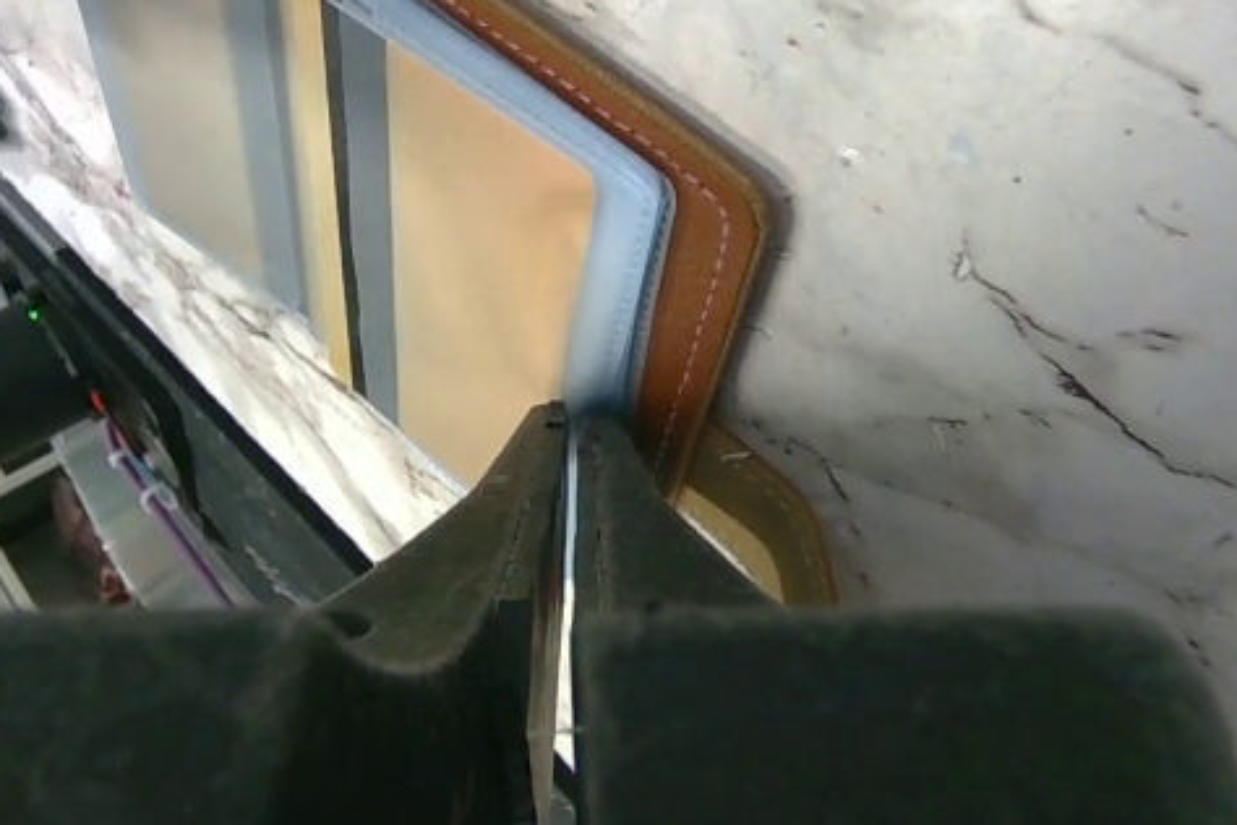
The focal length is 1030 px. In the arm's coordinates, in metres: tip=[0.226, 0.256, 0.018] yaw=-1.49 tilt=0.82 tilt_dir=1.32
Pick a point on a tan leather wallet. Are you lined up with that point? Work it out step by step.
Tan leather wallet: at (708, 471)
Spot straight below the gripper: (627, 400)
Gap right in the image ≈ 0.019 m
Gap up in the image ≈ 0.000 m
Image right, in the arm's axes = (cos(yaw), sin(yaw)) = (cos(-1.49), sin(-1.49)) = (0.081, -0.997)
Image up, in the arm's axes = (-sin(yaw), cos(yaw)) = (0.997, 0.081)
Move = gap right × image right + gap up × image up = 0.019 × (0.081, -0.997) + 0.000 × (0.997, 0.081) = (0.002, -0.019) m
Target = tip + move = (0.226, 0.256) + (0.002, -0.019) = (0.228, 0.237) m
Distance to move = √(0.002² + (-0.019)²) = 0.019 m
Lined up (within 0.02 m)? 0.019 < 0.02, so yes
